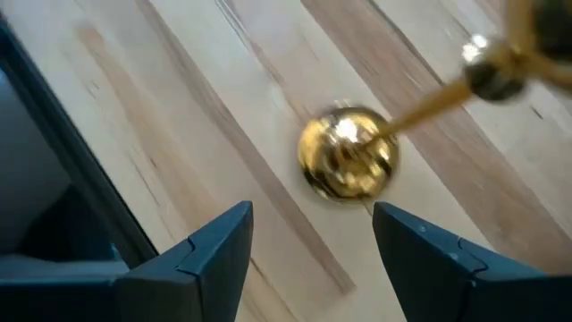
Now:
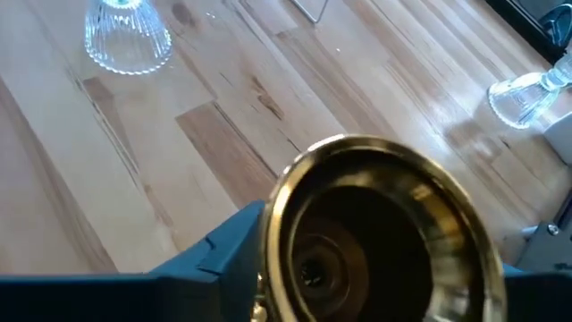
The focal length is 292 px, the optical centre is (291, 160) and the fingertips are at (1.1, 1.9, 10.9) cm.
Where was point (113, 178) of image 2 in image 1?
[220, 32]
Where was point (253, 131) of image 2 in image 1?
out of view
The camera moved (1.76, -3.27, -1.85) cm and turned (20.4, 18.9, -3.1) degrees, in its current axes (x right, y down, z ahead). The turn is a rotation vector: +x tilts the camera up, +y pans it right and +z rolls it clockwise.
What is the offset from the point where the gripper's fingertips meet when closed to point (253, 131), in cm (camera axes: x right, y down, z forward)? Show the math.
Match in image 1: out of view, so can't triangulate
Depth ≈ 26.8 cm
Right of the camera = (x − centre x) × depth ÷ focal length = (253 − 291) × 26.8 ÷ 292 = -3.5 cm
Down from the camera = (y − centre y) × depth ÷ focal length = (131 − 160) × 26.8 ÷ 292 = -2.7 cm
From the fingertips = (right, down, depth) − fingertips = (-3.5, -2.7, 26.8) − (1.1, 1.9, 10.9) = (-4.6, -4.6, 15.9) cm
If I closed now, would that point be between the fingertips? no
